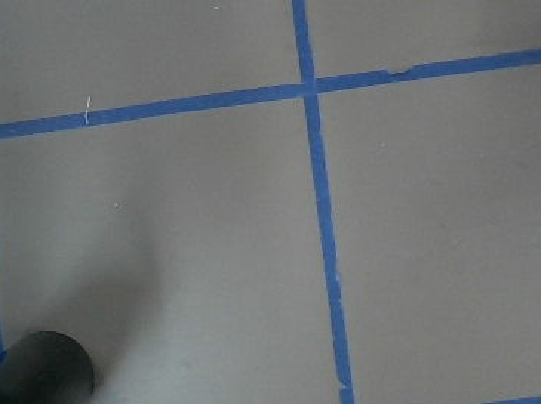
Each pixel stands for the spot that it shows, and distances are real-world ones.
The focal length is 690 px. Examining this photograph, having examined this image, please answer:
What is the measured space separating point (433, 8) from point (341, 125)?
9.9 centimetres

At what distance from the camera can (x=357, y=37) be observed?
475 mm

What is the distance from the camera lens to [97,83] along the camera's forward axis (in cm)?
46.3

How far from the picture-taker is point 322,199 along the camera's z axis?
47.7 centimetres

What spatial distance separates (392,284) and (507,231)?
87 mm

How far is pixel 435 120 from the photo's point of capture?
480 millimetres

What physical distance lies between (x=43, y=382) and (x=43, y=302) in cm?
10.4

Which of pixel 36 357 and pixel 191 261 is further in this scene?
pixel 191 261

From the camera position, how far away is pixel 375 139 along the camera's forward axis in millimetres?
478

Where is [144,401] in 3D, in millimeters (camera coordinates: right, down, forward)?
(-89, 141, 474)

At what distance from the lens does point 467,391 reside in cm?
48.9

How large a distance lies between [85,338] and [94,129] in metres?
0.15

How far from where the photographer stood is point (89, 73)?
463 millimetres

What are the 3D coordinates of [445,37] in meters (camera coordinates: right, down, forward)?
(0.117, -0.111, 0.479)

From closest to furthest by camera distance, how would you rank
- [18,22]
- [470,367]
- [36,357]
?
[36,357] < [18,22] < [470,367]

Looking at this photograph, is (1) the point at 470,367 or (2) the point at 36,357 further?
(1) the point at 470,367

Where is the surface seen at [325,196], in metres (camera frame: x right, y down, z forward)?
(0.037, -0.004, 0.477)

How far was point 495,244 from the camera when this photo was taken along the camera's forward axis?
486 millimetres

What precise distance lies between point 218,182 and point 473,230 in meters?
0.18

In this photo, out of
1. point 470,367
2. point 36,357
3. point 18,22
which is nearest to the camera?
point 36,357

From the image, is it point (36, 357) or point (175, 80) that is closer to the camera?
point (36, 357)

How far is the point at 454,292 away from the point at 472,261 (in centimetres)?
2.5

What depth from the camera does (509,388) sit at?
0.49m
